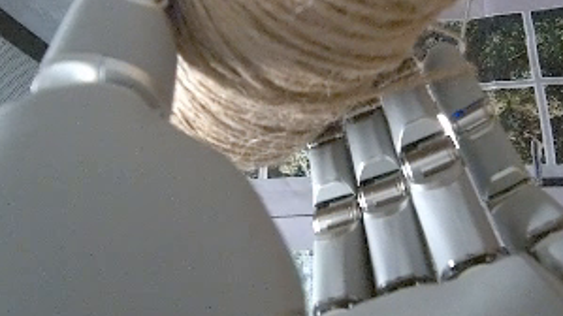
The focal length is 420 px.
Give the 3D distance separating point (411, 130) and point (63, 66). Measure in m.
roughly 0.086 metres
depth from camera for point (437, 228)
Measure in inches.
roughly 4.0 inches
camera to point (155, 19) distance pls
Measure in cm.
roughly 9.0 centimetres
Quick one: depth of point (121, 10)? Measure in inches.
roughly 3.4 inches
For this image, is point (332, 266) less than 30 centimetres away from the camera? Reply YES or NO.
YES
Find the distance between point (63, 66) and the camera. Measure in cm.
roughly 7.6 centimetres
